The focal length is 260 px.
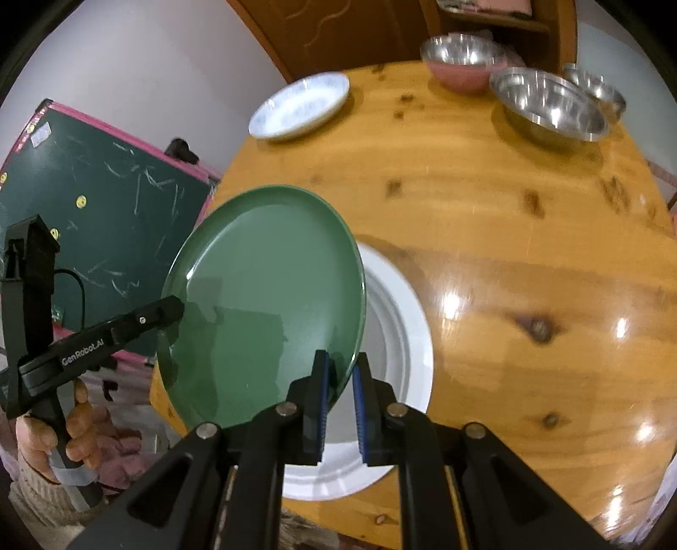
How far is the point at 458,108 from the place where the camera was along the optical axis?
241mm

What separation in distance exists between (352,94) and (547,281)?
0.382m

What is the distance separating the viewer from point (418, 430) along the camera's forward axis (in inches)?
2.59

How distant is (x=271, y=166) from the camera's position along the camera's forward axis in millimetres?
324

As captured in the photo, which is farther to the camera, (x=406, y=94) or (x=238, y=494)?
(x=406, y=94)

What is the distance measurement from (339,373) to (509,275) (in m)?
0.151

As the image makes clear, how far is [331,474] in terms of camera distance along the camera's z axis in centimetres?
15.7

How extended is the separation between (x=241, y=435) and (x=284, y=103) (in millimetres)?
490

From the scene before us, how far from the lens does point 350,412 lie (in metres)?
0.181

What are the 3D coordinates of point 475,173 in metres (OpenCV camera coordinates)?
(0.132, -0.115, 0.207)

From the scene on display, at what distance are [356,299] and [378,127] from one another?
26.0 centimetres

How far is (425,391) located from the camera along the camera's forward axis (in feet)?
0.496

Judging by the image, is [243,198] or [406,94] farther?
[406,94]

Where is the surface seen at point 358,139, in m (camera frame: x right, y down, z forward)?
(0.024, -0.187, 0.279)

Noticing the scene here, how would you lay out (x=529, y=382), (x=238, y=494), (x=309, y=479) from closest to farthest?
(x=238, y=494) < (x=529, y=382) < (x=309, y=479)

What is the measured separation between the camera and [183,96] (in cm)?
65.0

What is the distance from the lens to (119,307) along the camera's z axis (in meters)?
0.437

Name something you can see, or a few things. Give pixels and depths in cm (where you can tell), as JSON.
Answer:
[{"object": "green plate", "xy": [262, 296], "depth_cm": 16.1}, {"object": "white patterned plate", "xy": [300, 106], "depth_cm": 35.3}, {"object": "green chalkboard", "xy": [105, 212]}, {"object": "wide steel bowl", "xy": [550, 110]}]
